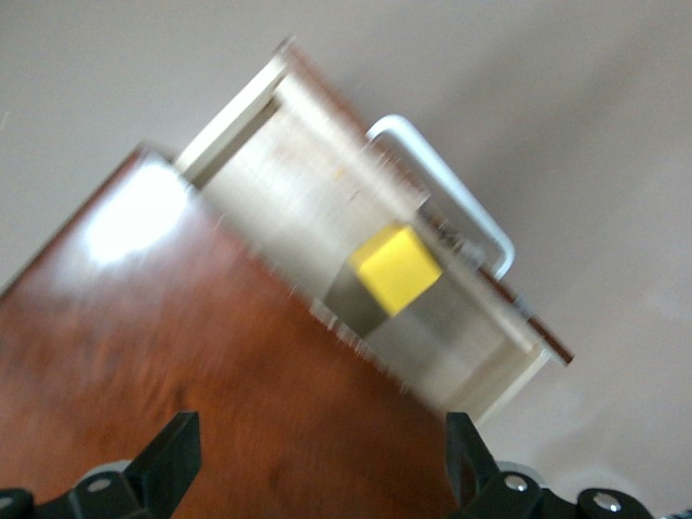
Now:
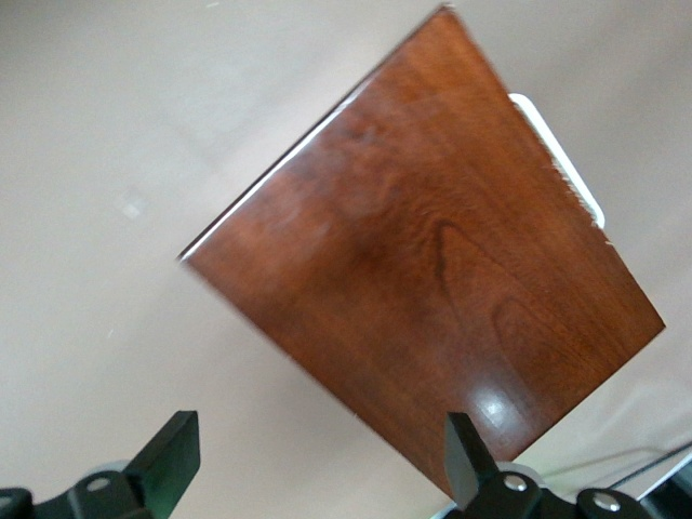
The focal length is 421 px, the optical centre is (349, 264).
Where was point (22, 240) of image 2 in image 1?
out of view
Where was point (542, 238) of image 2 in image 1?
[313, 393]
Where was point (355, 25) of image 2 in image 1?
[170, 130]
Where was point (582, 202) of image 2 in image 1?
[357, 349]
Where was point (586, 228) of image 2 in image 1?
[369, 377]
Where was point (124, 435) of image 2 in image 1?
out of view
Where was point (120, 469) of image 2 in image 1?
on the gripper
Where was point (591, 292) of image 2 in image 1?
[392, 445]
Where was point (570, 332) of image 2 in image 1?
[374, 491]
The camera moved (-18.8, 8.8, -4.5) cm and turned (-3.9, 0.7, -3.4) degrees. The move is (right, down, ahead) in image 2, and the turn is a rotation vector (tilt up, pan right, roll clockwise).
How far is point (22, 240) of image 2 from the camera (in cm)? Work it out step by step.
Same point in image 1: out of view, so can't triangulate
Depth by eye ≈ 46.8 cm
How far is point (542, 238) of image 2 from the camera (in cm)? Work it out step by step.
Same point in image 1: (313, 393)
Lens distortion: small
Without the rotation = (313, 393) rotated by (3.9, -0.7, 3.4) degrees = (302, 360)
Shift in x = 302 - 542 = -240 px
Pixels from centre = 302 - 349 = -47 px
Depth = (focal length * move right - pixels from centre * move ahead) / shift = (421 * (-18.8) - (-47) * (-4.5)) / (-240) = (-7914.8 - 211.5) / (-240) = -8126.3 / (-240) = 33.9 cm
